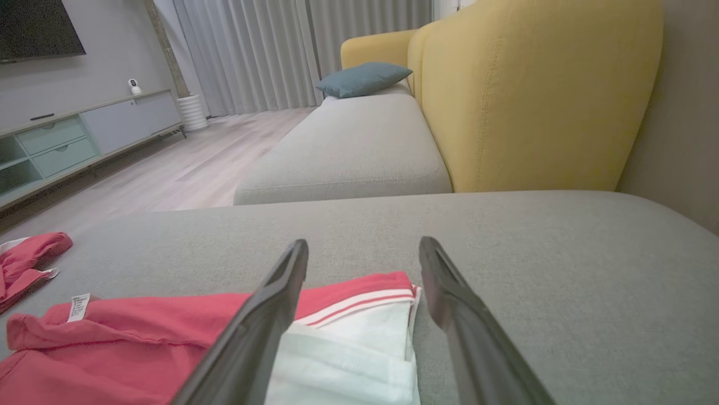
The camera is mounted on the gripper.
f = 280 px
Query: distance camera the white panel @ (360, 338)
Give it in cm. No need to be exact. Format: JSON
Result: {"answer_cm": 23}
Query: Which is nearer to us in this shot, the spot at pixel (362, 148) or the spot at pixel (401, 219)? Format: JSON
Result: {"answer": "spot at pixel (401, 219)"}
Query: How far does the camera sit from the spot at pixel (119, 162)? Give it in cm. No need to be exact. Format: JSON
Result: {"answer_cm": 243}
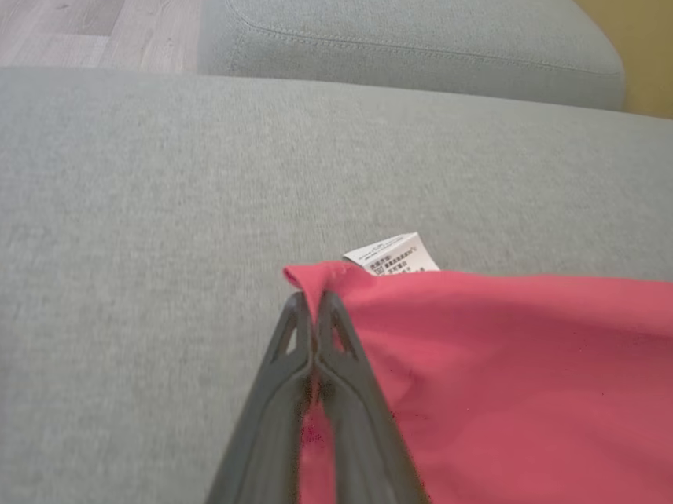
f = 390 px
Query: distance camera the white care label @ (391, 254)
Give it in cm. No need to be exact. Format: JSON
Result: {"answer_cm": 18}
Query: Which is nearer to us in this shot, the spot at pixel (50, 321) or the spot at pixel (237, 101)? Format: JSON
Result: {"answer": "spot at pixel (50, 321)"}
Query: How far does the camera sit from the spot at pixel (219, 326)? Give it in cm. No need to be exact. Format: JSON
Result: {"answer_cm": 15}
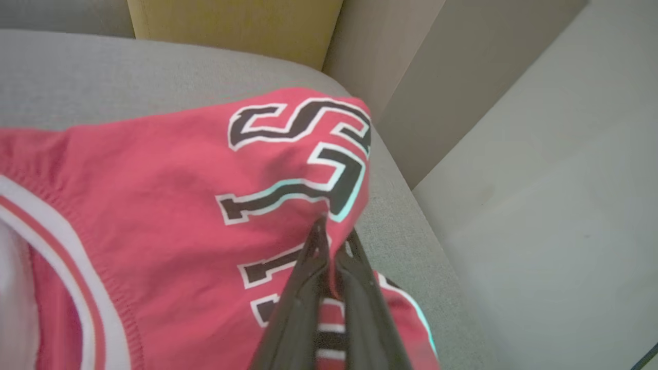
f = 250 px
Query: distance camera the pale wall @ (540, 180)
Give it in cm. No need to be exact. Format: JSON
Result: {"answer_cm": 41}
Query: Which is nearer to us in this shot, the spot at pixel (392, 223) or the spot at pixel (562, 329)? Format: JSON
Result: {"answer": "spot at pixel (392, 223)"}
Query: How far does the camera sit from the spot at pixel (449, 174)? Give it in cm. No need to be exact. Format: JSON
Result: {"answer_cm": 57}
